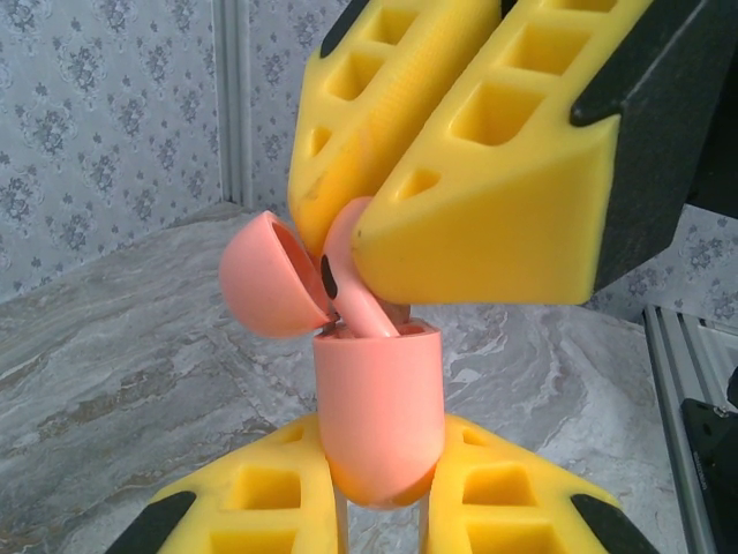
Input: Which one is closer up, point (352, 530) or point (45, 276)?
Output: Point (352, 530)
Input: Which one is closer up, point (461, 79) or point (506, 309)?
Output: Point (461, 79)
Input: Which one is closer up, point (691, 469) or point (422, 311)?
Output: Point (691, 469)
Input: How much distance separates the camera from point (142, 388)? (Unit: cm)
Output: 42.2 centimetres
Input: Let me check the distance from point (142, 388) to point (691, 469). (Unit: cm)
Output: 51.8 centimetres
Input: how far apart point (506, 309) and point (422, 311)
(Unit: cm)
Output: 12.1 centimetres
